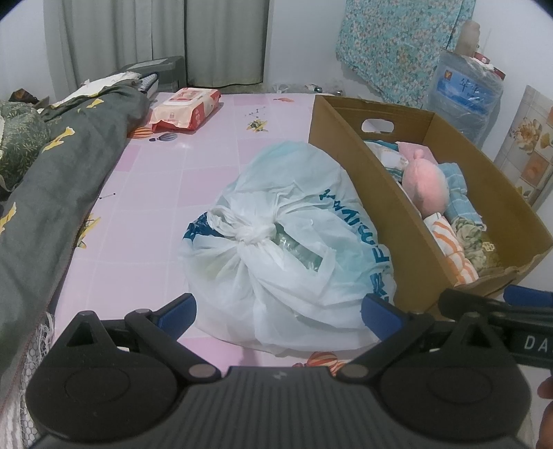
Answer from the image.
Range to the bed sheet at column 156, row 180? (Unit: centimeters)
39.3

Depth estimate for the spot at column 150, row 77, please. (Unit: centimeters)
63.5

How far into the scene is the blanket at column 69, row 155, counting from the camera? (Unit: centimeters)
31.7

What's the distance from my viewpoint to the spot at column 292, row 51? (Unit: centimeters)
176.4

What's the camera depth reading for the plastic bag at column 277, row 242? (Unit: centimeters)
22.5

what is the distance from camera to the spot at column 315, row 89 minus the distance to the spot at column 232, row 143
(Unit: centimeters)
131.3

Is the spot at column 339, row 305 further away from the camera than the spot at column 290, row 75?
no

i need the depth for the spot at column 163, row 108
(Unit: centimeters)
48.4

